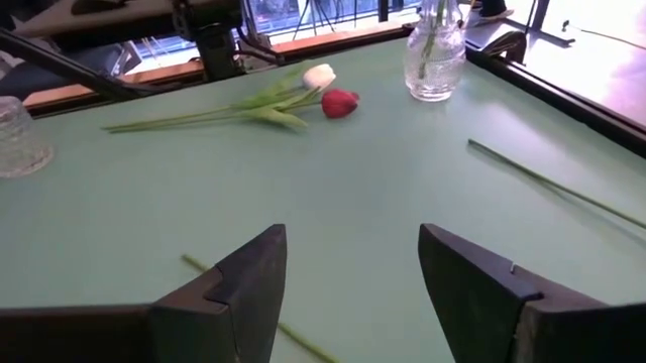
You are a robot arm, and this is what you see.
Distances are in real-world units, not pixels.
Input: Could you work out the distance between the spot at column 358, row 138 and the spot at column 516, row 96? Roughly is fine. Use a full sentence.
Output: Measured point to point, the spot at column 358, row 138 and the spot at column 516, row 96 are 21 cm apart.
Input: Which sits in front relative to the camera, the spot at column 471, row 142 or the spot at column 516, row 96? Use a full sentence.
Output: Looking at the spot at column 471, row 142 and the spot at column 516, row 96, the camera sits closer to the spot at column 471, row 142.
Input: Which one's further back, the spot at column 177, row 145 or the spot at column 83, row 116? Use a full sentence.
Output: Between the spot at column 177, row 145 and the spot at column 83, row 116, the object deeper in the scene is the spot at column 83, row 116.
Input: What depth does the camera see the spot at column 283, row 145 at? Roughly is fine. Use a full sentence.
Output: The camera depth at the spot at column 283, row 145 is 37 cm.
